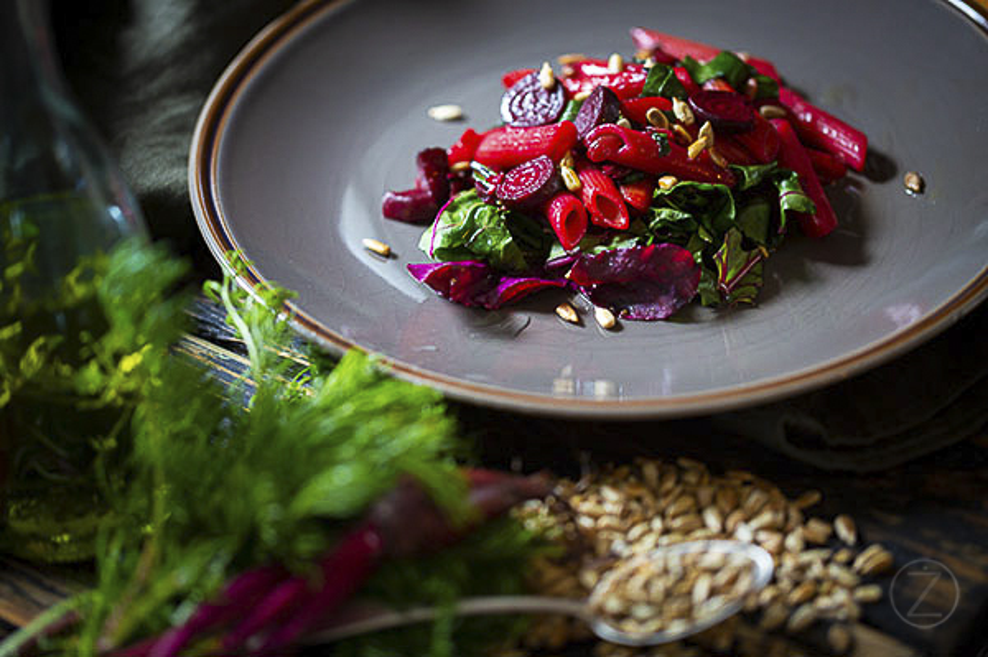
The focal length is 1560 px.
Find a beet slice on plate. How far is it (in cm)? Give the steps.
Pixel: (723, 109)
Edges: (689, 99), (753, 119)
Size in pixels = √((753 − 689)² + (119 − 99)²) = 67 px
Real size ≈ 2.2 cm
Depth = focal length × real size / size in pixels = 1560 × 2.2 / 67 = 51.2 cm
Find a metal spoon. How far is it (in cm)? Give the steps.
Pixel: (560, 606)
Edges: (307, 639), (771, 577)
Size in pixels = √((771 − 307)² + (639 − 577)²) = 468 px
Real size ≈ 11.4 cm
Depth = focal length × real size / size in pixels = 1560 × 11.4 / 468 = 38.0 cm
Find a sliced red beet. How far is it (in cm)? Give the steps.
Pixel: (639, 280)
Edges: (568, 277), (699, 280)
Size in pixels = √((699 − 568)² + (280 − 277)²) = 131 px
Real size ≈ 4.0 cm
Depth = focal length × real size / size in pixels = 1560 × 4.0 / 131 = 47.6 cm
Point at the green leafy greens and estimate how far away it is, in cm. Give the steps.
Pixel: (484, 234)
Edges: (428, 229), (547, 244)
Size in pixels = √((547 − 428)² + (244 − 229)²) = 120 px
Real size ≈ 3.9 cm
Depth = focal length × real size / size in pixels = 1560 × 3.9 / 120 = 50.7 cm
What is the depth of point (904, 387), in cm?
46.7
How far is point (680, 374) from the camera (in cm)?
46.0
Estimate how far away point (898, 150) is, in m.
0.539
